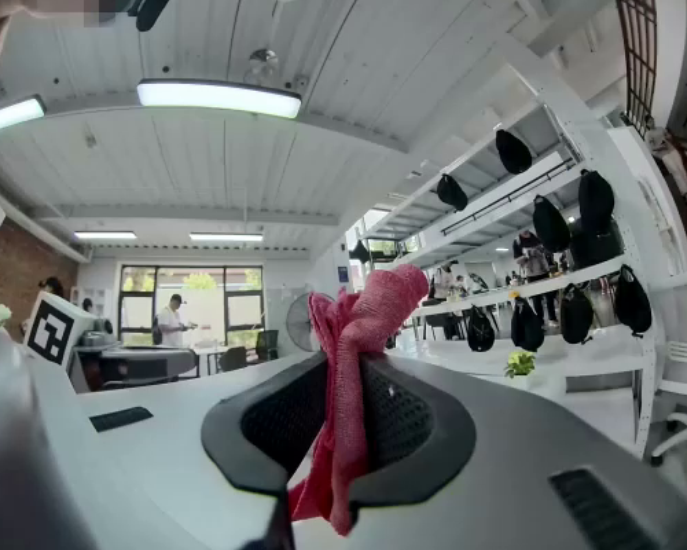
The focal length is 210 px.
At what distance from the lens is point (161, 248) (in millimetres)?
3699

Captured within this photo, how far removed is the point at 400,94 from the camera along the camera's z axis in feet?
4.832

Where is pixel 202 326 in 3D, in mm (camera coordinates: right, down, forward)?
(-2966, 1153, 3889)

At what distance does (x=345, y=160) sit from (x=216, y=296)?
3.927 meters

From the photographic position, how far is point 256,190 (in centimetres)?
261.2

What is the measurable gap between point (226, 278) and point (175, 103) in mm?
3988

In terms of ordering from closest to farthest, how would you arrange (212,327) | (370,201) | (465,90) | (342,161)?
(465,90)
(342,161)
(370,201)
(212,327)

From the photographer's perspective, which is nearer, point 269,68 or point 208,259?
point 269,68

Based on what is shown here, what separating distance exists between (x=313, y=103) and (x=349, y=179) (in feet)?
4.231

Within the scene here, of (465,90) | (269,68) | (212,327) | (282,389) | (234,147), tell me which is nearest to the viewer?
(282,389)

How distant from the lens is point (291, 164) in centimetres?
224.6

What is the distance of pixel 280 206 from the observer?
313.6cm

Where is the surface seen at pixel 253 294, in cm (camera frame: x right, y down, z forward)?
(-206.9, 48.8, 457.2)

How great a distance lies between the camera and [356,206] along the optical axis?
324.7cm

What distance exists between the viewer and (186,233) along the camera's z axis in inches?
131.59

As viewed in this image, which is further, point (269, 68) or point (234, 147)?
point (234, 147)

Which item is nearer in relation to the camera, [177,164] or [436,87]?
[436,87]

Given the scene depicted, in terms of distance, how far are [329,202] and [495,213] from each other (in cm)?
267.3

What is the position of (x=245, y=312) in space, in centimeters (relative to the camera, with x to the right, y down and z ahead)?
(-218.7, 87.8, 438.9)

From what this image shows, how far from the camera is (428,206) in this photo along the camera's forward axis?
5.449ft

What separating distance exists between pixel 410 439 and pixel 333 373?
48mm

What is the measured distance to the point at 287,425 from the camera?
74mm

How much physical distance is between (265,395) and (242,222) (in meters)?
3.451
